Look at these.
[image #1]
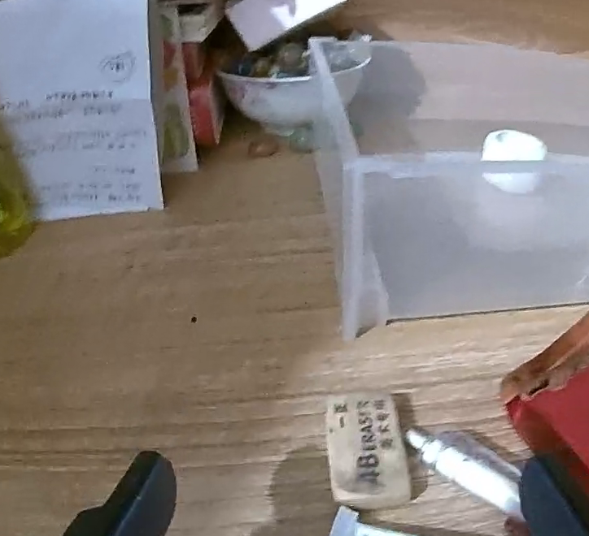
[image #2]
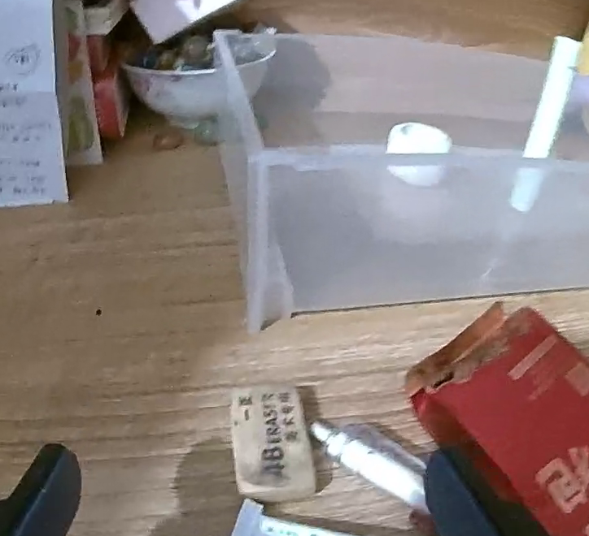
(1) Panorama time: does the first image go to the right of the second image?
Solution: no
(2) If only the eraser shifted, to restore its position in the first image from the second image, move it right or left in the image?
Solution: right
